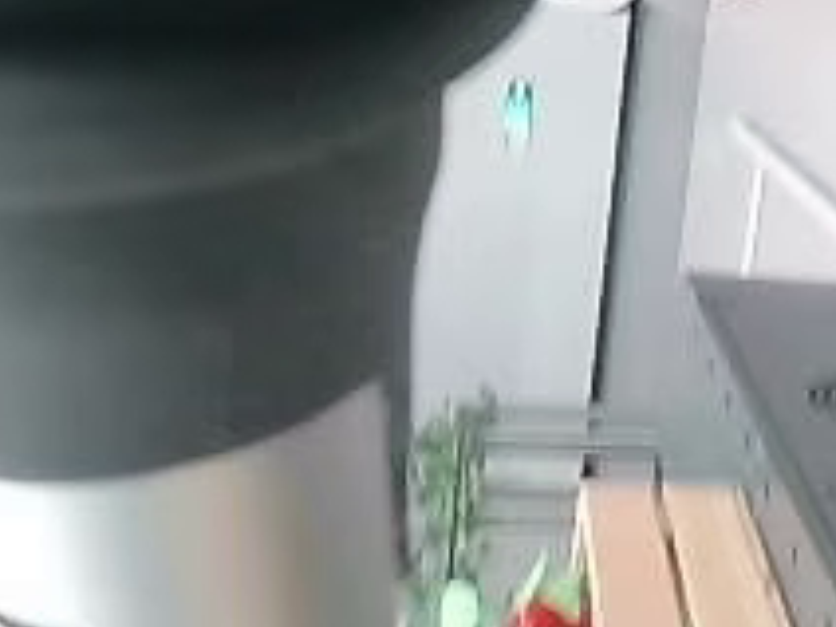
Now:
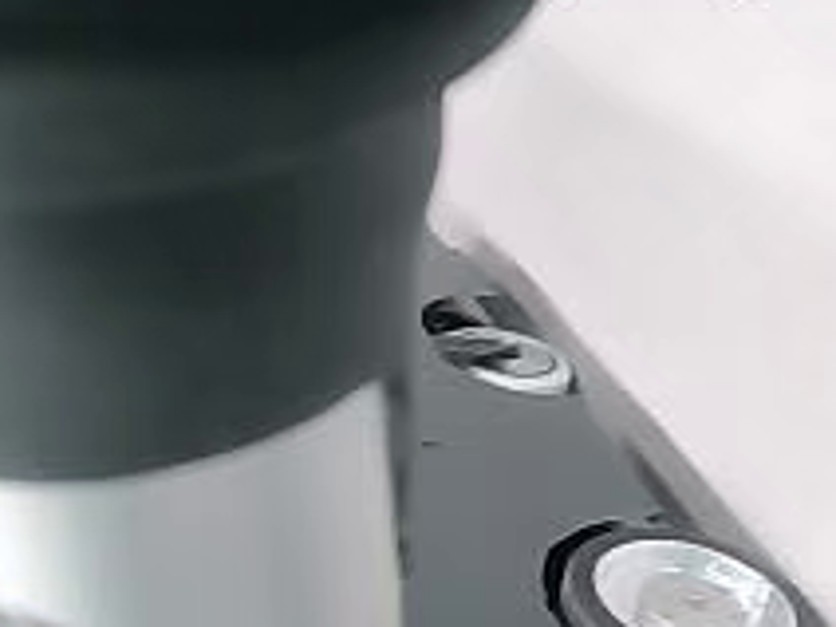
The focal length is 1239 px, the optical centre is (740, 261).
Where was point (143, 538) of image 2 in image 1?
on the gripper
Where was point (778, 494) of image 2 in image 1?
out of view
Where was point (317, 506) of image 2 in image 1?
on the gripper
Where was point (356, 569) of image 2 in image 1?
on the gripper
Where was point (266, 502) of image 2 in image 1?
on the gripper
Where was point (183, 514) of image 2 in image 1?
on the gripper
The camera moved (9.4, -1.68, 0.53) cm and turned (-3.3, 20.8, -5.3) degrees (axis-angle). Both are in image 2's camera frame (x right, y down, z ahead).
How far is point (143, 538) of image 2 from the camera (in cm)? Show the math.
In image 1: it moves with the camera, so can't triangulate
Depth by eye: about 6.0 cm
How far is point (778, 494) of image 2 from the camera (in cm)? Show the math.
In image 1: out of view, so can't triangulate
Depth by eye: about 98.1 cm
